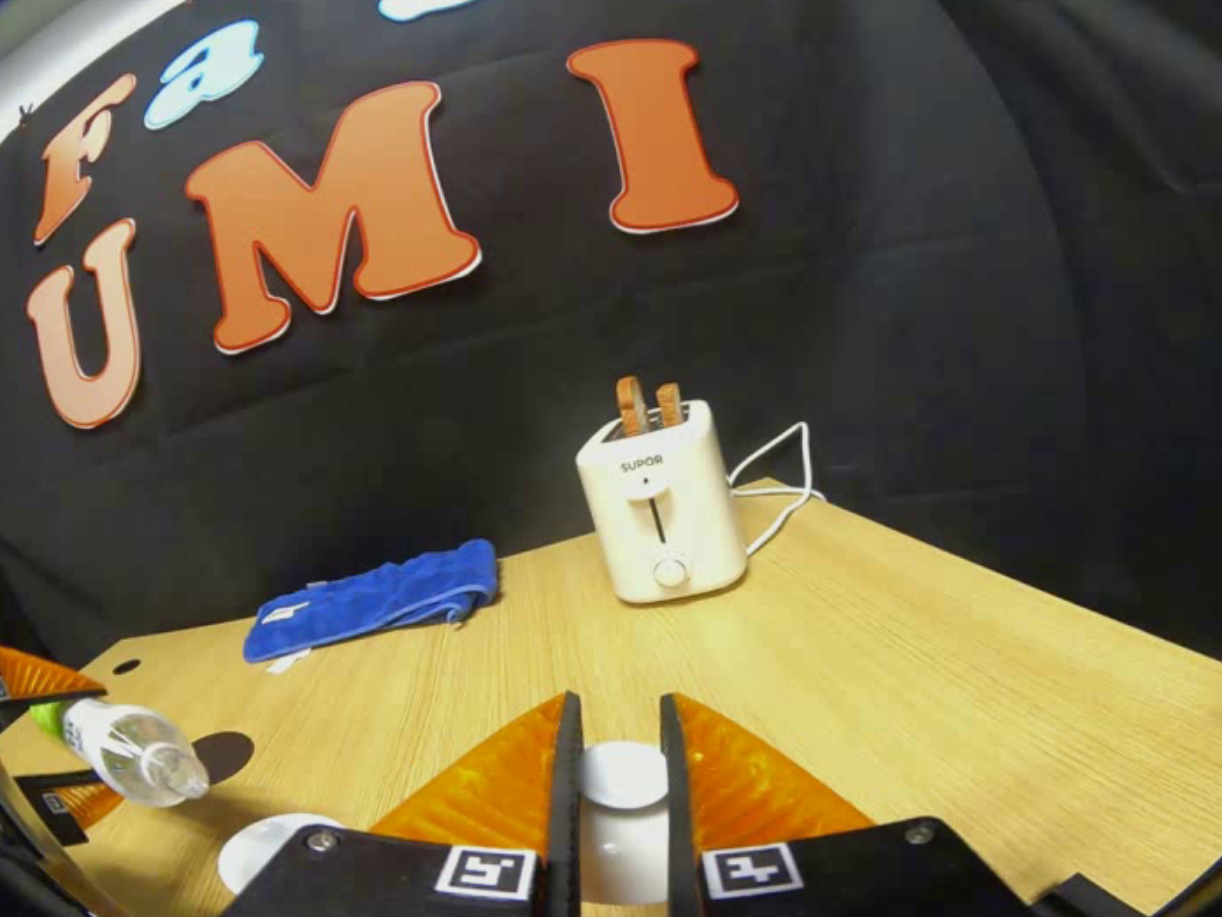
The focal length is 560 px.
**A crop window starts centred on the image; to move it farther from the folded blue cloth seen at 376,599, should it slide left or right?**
right

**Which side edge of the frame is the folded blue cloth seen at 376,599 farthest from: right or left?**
right

